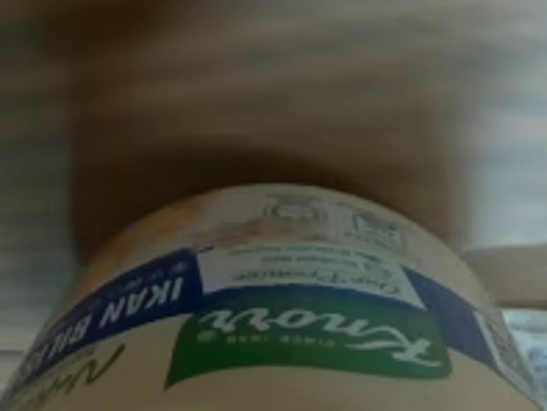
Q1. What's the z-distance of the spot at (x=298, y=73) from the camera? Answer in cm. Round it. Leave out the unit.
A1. 12

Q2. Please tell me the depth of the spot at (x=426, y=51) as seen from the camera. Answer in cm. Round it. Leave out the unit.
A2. 12

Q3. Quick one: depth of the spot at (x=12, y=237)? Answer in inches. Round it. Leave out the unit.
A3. 5

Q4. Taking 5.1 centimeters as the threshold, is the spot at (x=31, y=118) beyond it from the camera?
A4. Yep.

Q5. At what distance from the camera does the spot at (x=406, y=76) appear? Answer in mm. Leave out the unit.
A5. 119

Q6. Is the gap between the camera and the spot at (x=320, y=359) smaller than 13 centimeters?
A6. Yep.

